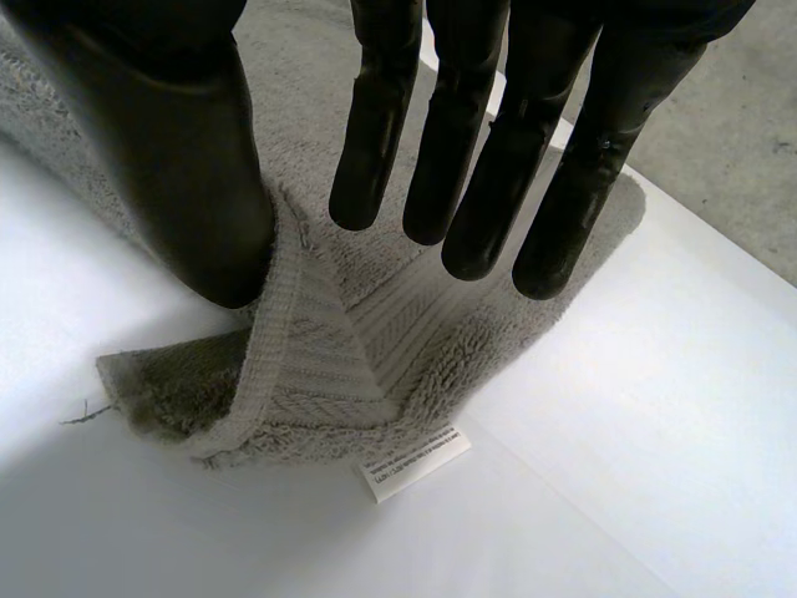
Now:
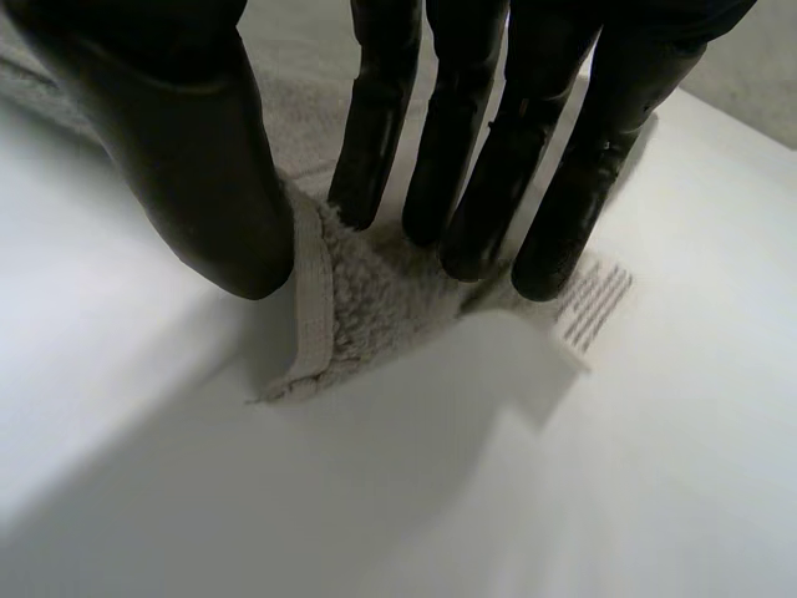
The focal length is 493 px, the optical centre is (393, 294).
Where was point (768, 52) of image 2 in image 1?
[735, 168]
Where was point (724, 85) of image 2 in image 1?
[696, 190]
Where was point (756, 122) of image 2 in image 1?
[722, 226]
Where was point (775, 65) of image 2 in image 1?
[740, 179]
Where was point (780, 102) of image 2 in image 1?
[742, 212]
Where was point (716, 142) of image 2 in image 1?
[688, 242]
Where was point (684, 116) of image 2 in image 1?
[661, 214]
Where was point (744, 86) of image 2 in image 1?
[713, 193]
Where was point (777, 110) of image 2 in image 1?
[740, 218]
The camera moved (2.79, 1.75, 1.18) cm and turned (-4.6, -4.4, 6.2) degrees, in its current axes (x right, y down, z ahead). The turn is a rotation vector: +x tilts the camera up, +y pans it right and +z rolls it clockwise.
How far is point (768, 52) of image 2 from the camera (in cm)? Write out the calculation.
Match in image 1: (735, 168)
Lens distortion: small
Corrected for the turn = (735, 168) rotated by (4.6, 4.4, -6.2) degrees = (786, 74)
Disparity in y = 74 − 52 = 22 px
Pixels from centre = 74 − 294 = -220 px
Depth = (focal length × move down − pixels from centre × move ahead) ÷ disparity = (493 × 1.75 − (-220) × 1.18) ÷ 22 = (862.75 − (-259.6)) ÷ 22 = 1122.35 ÷ 22 = 51.0 cm
